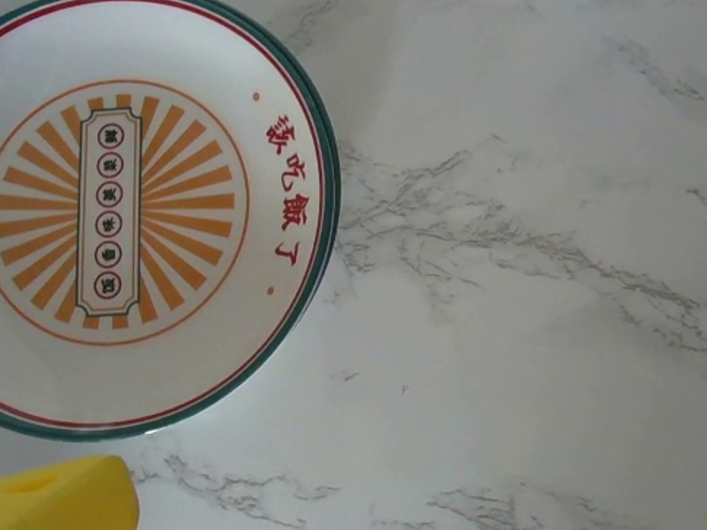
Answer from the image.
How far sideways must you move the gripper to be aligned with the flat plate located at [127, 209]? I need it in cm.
left by 13.6 cm
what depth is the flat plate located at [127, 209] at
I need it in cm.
25.9 cm
